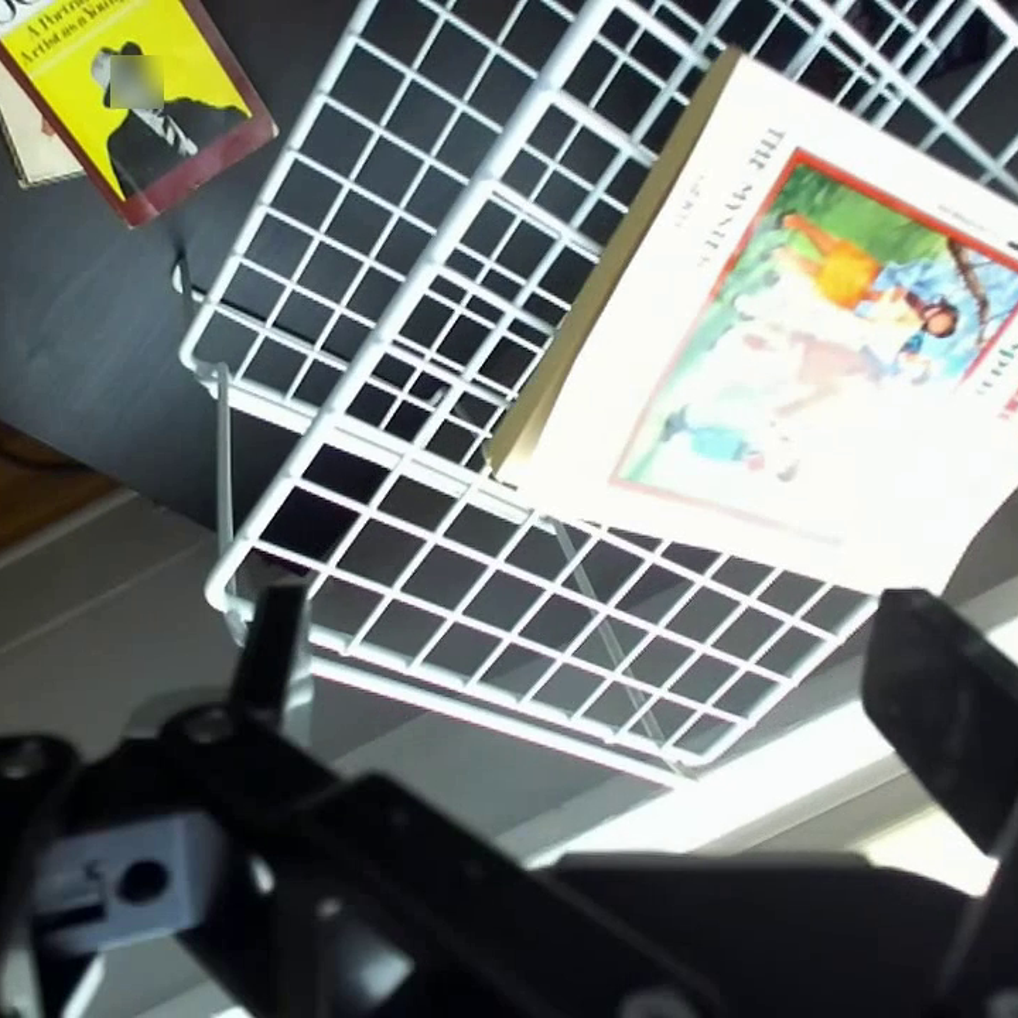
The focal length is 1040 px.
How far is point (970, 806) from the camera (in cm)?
13.2
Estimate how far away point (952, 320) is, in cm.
32.8
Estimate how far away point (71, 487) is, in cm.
125.6
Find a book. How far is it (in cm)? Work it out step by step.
Pixel: (841, 337)
Endpoints: (729, 552), (950, 170)
Apparent size = √((950 - 729)² + (552 - 170)²) = 441 px
Real size ≈ 13.4 cm
Depth = focal length · real size / apparent size = 1040 · 13.4 / 441 = 31.6 cm
